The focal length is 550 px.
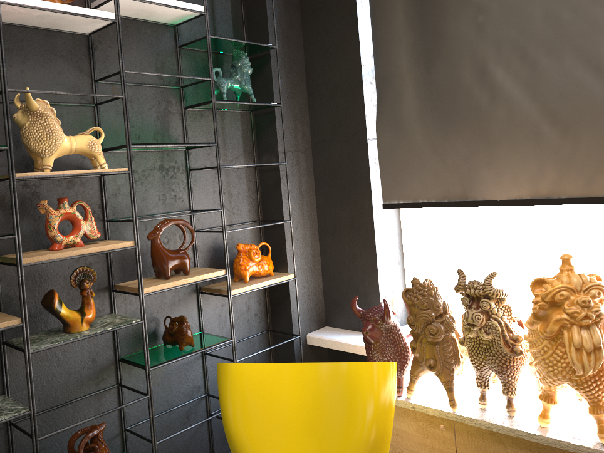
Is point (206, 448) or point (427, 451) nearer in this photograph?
point (427, 451)

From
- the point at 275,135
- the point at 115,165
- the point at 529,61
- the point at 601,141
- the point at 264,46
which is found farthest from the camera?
the point at 275,135

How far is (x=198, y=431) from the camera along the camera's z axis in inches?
122

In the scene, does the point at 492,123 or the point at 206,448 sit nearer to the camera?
the point at 492,123

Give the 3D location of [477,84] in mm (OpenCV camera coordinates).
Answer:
(859, -696, 2663)

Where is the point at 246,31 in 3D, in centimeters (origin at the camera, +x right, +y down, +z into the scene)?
(-34, -119, 331)

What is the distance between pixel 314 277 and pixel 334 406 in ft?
5.32

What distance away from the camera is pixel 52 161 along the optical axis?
2262 millimetres

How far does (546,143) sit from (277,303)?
1787mm

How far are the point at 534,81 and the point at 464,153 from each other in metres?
0.48

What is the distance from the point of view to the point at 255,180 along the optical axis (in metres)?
3.38

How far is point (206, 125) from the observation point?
10.2 feet

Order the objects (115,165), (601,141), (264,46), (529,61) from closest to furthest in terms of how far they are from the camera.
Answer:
(601,141) → (529,61) → (115,165) → (264,46)

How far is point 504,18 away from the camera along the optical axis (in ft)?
8.34

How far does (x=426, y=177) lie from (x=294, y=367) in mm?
1395

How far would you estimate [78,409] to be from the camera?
2.60 metres

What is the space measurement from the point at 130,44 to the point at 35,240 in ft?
3.51

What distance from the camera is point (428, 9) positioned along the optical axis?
2.79 metres

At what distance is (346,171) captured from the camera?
10.9 ft

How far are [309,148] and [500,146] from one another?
4.07 ft

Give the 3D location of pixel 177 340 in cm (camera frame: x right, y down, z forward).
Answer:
(-61, 55, 276)

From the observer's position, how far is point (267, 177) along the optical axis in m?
3.35

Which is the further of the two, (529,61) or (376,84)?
(376,84)
